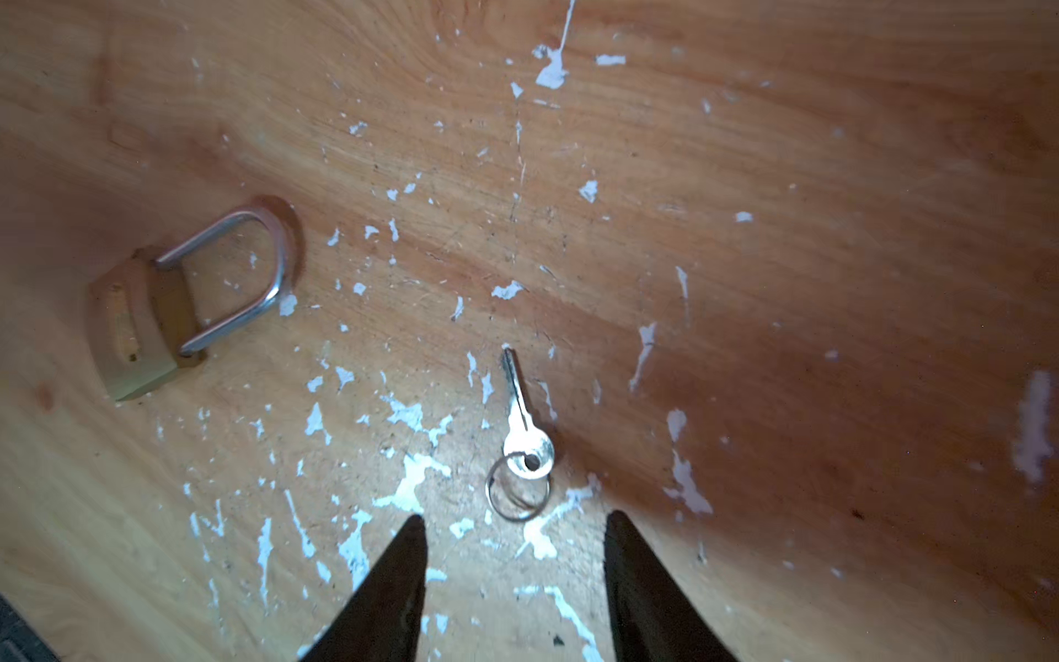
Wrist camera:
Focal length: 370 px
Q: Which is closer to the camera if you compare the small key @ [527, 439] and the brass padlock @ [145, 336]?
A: The small key
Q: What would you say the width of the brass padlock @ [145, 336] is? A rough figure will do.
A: 49 mm
